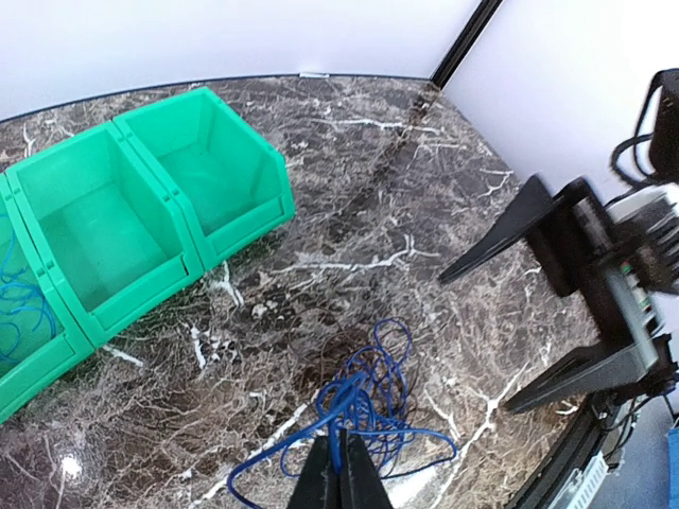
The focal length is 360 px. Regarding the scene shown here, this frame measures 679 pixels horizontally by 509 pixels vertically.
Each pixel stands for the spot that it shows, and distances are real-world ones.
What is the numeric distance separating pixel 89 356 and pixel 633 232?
383 millimetres

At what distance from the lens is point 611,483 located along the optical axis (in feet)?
1.204

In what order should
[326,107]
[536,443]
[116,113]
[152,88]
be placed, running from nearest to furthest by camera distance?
[536,443] → [116,113] → [152,88] → [326,107]

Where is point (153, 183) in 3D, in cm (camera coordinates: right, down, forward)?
(-15.2, -6.2, 28.4)

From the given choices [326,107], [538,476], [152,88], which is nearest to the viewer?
[538,476]

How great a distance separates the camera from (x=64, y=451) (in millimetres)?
214

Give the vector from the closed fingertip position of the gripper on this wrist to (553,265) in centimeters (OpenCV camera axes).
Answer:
(14.1, -4.8, 11.3)

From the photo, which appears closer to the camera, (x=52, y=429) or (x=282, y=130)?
(x=52, y=429)

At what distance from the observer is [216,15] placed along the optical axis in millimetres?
439

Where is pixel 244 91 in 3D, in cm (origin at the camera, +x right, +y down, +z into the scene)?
(-13.3, -25.4, 51.4)

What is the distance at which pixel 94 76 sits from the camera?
408 mm

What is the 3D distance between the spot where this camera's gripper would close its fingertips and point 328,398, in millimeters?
245

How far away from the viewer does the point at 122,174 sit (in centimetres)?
31.7

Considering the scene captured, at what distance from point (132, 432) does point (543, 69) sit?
2.977 feet

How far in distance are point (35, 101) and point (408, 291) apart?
584 mm

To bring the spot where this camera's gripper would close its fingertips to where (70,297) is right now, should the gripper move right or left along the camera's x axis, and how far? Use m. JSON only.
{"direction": "left", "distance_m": 0.196}

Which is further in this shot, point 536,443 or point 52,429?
point 536,443

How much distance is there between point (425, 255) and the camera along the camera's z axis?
1.523 feet

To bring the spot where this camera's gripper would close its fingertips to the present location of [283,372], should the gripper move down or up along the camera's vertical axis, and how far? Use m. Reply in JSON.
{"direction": "down", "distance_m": 0.054}

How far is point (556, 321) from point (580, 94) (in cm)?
46.3

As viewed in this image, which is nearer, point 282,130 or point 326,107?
point 282,130

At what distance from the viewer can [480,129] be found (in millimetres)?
805

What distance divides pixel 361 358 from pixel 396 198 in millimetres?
242

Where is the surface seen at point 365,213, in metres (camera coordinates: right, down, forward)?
(0.045, -0.054, 0.465)

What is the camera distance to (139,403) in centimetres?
26.3

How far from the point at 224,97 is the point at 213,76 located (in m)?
0.084

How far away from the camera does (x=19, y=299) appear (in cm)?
25.6
